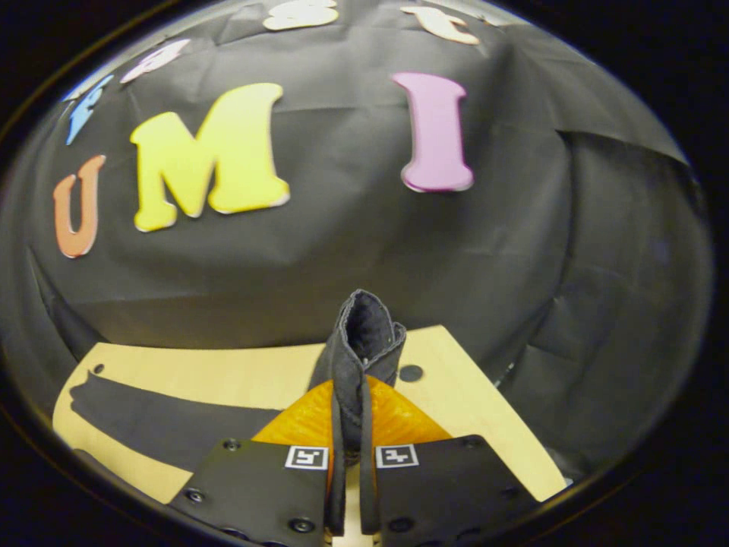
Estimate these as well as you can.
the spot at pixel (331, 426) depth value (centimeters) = 8.0
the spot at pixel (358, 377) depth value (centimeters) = 13.1
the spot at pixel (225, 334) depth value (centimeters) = 46.8
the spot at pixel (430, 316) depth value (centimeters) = 56.0
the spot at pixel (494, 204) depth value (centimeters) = 47.2
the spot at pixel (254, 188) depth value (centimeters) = 36.2
